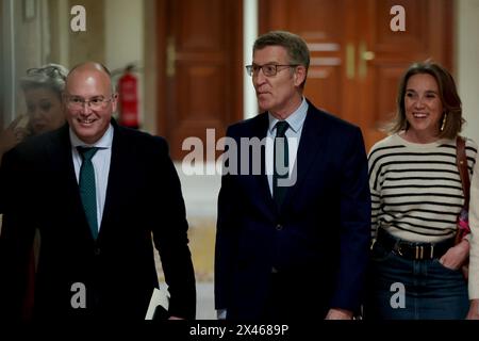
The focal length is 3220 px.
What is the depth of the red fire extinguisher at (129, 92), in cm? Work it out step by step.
Endpoints: (127, 65), (130, 127)
Actual size ~ 28.1 cm
Apparent size = sqrt((130 - 127)**2 + (127 - 65)**2) = 62 px
Distance from the camera = focal length * actual size / apparent size = 3220 * 28.1 / 62 = 1459.4 cm
